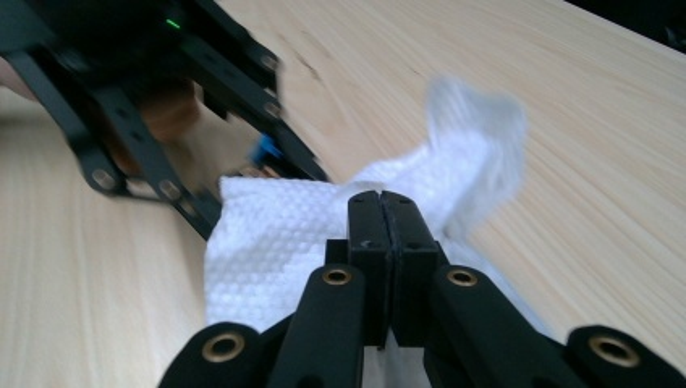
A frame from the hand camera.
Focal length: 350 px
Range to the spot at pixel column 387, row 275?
7.6 centimetres
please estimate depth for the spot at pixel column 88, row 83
13.4 centimetres
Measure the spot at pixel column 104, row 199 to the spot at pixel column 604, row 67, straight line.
41.2 centimetres
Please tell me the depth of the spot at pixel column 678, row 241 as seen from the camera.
19.5 centimetres
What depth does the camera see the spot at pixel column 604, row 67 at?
31.7 centimetres
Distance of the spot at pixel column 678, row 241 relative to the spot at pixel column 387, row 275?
21.4 centimetres
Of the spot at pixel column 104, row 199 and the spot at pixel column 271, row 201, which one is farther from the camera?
The spot at pixel column 104, row 199
